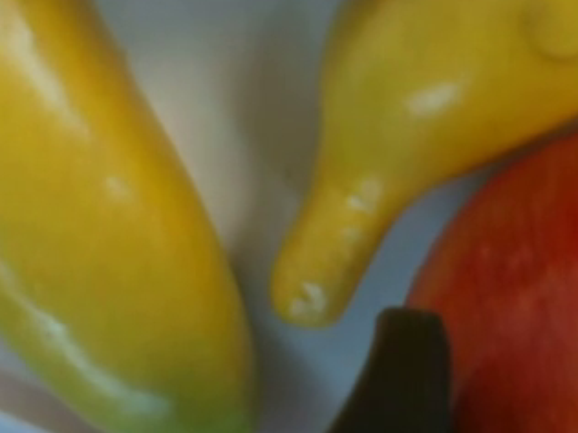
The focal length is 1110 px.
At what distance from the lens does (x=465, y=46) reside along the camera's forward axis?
13.2 centimetres

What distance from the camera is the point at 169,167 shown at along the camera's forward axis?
0.507 ft

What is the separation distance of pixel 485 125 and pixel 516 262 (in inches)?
1.05

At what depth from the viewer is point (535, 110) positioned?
134 mm

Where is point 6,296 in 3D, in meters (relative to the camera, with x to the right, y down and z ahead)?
(-0.037, 0.011, 0.150)

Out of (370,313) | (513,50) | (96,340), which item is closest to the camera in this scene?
(513,50)

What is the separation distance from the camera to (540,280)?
0.112 metres

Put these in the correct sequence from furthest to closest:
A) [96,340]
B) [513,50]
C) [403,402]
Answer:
[96,340] > [513,50] > [403,402]

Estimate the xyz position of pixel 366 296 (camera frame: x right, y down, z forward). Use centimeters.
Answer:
(1.3, 1.3, 18.1)

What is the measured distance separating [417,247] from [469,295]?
0.188ft

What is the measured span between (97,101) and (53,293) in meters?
0.026

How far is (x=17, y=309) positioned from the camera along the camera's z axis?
5.94 inches

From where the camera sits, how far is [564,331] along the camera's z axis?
0.107 meters

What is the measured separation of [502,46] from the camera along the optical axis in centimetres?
13.0

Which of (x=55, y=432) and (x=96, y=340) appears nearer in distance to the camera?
(x=96, y=340)

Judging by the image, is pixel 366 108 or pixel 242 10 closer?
pixel 366 108

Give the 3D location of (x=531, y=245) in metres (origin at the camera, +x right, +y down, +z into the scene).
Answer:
(0.025, 0.003, 0.115)

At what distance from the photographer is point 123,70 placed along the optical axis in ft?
0.512

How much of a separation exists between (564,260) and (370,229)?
0.150ft

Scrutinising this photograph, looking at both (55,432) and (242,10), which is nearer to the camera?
(242,10)

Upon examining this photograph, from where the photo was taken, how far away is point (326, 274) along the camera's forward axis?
0.159 metres

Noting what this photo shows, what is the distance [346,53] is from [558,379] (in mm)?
55

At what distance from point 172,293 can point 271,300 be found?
2.0cm
